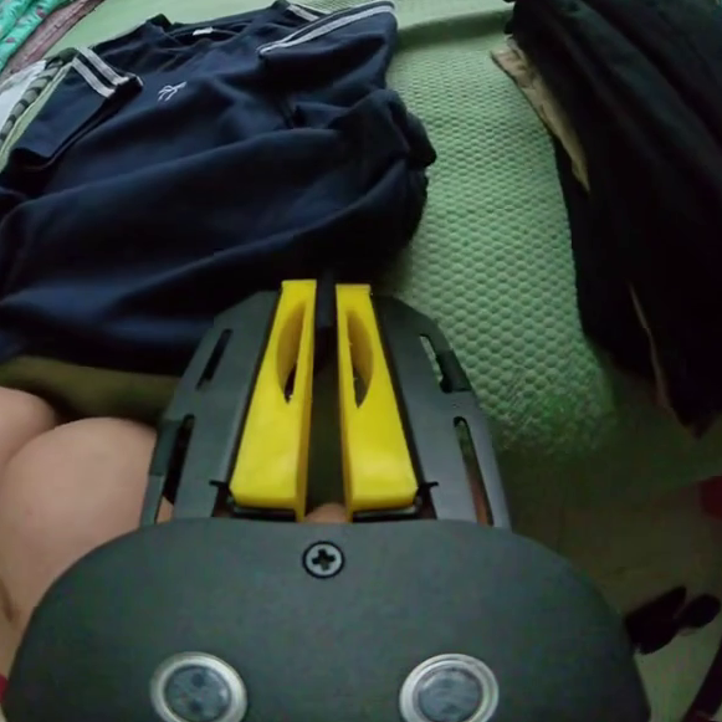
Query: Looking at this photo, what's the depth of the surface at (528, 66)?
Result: 20.6 centimetres
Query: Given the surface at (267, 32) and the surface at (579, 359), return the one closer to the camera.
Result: the surface at (579, 359)
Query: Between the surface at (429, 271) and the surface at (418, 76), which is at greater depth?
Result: the surface at (418, 76)
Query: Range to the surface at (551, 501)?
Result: 18.3 centimetres
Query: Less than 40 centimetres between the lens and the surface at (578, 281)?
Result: yes
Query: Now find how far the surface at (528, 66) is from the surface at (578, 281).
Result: 20.3 centimetres
